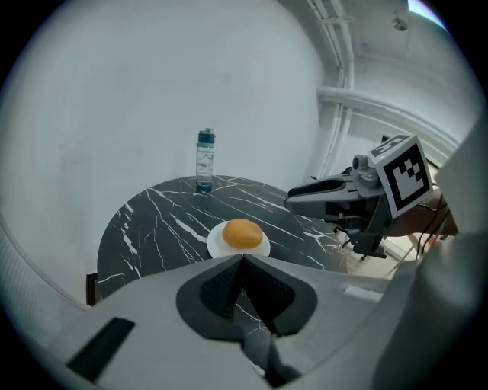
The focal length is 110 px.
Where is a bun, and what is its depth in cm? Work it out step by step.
Position in the image: (241, 233)
Edge pixels: (222, 233), (262, 233)
Apparent span = 262 − 222 = 40 px
Real span ≈ 9.0 cm
Depth = focal length × real span / apparent span = 110 × 9.0 / 40 = 24.8 cm
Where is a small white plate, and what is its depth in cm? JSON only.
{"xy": [217, 247], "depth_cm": 24.5}
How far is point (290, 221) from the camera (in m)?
0.408
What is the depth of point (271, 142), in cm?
110.3
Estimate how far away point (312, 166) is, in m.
2.050
